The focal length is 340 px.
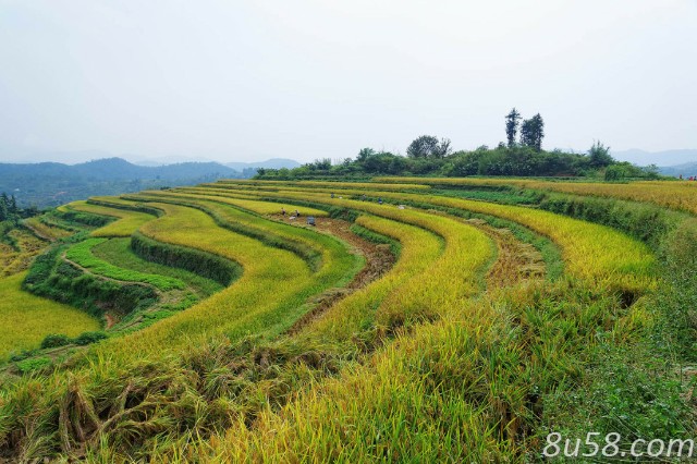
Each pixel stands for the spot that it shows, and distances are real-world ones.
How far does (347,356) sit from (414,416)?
2.23m

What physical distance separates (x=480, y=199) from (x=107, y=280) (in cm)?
2088

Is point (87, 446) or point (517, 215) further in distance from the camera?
point (517, 215)

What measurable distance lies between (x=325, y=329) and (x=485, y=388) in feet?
11.1

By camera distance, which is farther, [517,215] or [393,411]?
[517,215]

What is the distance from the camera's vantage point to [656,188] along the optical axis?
13273 mm

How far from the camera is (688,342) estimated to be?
3.08 meters

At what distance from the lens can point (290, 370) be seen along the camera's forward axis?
3.82 metres

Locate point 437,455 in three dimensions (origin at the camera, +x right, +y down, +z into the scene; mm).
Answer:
(572, 1442, 2186)

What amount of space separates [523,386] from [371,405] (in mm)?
1411

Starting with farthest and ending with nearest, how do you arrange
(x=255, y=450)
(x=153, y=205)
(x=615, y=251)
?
(x=153, y=205) > (x=615, y=251) > (x=255, y=450)

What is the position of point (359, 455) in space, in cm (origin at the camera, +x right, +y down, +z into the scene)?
(7, 136, 206)

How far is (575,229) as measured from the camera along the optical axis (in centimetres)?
1063

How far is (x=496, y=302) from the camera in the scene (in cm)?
451

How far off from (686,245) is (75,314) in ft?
57.4

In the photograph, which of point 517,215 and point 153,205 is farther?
point 153,205

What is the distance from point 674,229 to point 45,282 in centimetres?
2177

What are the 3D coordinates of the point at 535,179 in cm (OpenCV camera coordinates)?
(1720, -486, 3123)

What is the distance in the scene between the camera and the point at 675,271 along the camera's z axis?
16.2ft

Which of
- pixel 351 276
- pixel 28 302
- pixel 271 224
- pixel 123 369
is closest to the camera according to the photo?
pixel 123 369

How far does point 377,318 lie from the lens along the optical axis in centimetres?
596

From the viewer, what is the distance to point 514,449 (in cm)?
227

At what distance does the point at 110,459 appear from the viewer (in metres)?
2.65
